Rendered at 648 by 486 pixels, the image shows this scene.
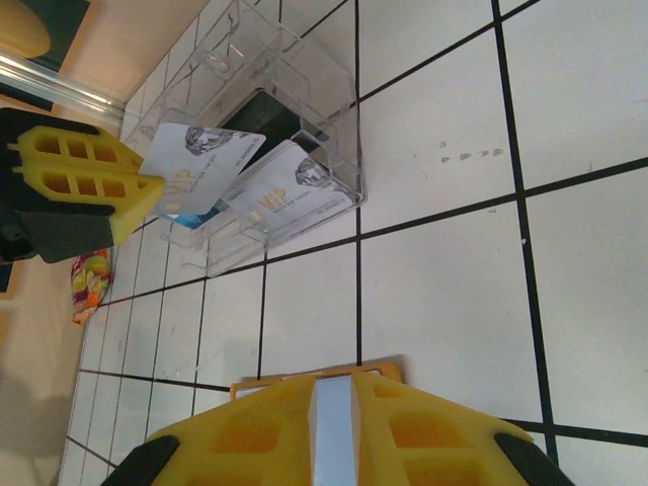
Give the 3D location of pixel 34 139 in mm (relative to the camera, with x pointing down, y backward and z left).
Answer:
(-47, -173, 126)

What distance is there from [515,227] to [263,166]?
152 mm

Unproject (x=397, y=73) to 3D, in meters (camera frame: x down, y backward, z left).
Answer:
(-0.112, -0.257, -0.048)

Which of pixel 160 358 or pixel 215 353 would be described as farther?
pixel 160 358

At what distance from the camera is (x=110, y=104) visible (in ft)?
2.69

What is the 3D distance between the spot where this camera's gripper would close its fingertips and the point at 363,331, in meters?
0.14

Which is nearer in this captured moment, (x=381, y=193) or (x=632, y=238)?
(x=632, y=238)

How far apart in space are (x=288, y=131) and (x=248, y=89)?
0.109 feet

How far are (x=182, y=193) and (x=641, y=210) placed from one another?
21.6cm

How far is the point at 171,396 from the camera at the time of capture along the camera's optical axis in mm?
393

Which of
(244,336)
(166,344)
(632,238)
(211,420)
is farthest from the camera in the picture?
(166,344)

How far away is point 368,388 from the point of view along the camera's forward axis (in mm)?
80

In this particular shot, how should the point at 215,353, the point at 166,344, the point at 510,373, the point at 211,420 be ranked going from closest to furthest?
the point at 211,420
the point at 510,373
the point at 215,353
the point at 166,344

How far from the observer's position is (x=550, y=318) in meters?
0.17

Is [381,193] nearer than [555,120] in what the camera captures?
No

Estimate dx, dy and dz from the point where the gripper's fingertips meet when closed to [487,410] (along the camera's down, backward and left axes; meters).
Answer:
(0.038, -0.082, -0.070)

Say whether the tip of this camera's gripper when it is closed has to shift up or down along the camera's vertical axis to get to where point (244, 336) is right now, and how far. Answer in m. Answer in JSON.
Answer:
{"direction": "down", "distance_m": 0.038}

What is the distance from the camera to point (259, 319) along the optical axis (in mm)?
312

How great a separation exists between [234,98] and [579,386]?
230 millimetres

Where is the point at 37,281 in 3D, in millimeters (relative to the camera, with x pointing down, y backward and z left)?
(61, -698, 504)

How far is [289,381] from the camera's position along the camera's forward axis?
0.09 m

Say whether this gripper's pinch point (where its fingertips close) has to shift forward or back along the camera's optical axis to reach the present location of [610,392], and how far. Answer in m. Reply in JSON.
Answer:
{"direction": "forward", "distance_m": 0.052}

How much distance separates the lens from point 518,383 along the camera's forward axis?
6.62 inches

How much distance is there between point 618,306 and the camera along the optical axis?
149 mm

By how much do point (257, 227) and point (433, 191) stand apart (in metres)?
0.14

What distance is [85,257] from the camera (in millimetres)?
623

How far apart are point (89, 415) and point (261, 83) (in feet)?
1.83
